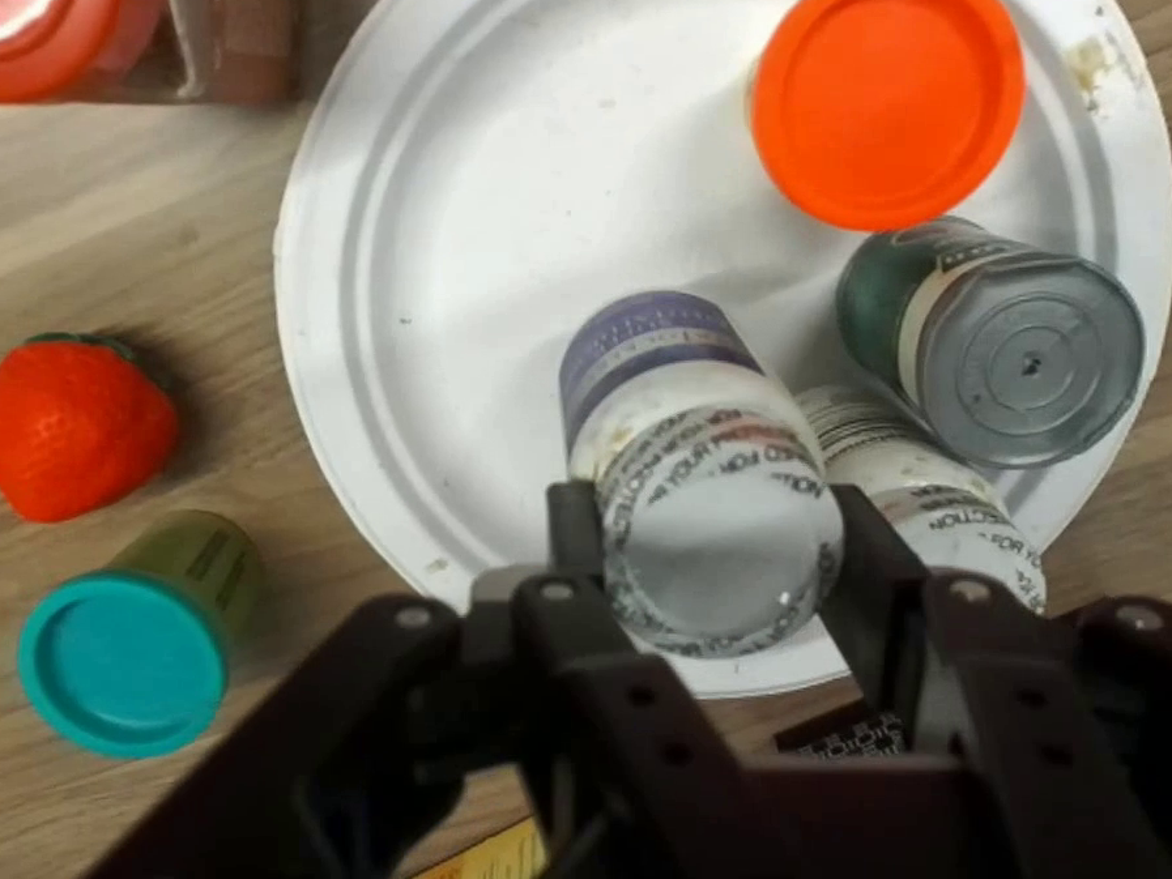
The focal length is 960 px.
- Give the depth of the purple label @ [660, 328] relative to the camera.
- roughly 19 cm
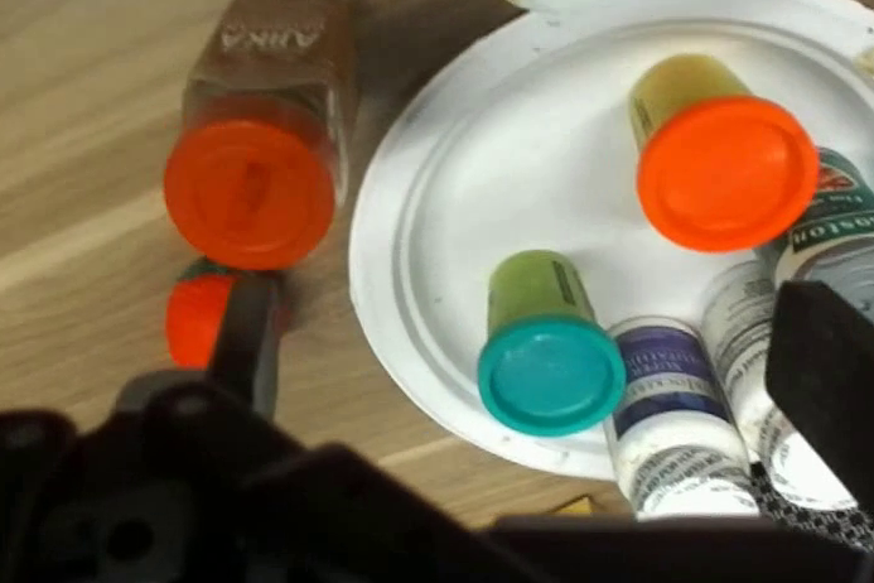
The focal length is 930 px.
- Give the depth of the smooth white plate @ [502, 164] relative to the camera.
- roughly 34 cm
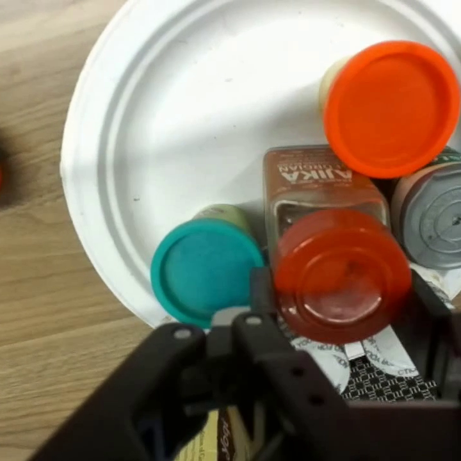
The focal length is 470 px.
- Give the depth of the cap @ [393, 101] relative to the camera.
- roughly 18 cm
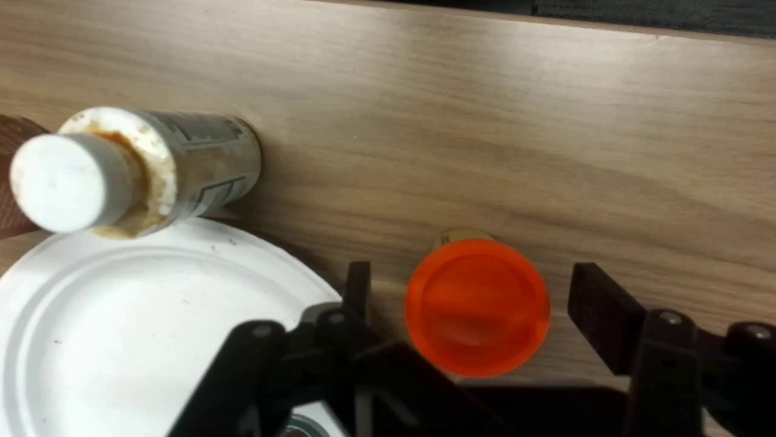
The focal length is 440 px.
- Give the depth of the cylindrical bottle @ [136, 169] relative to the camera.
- roughly 13 cm
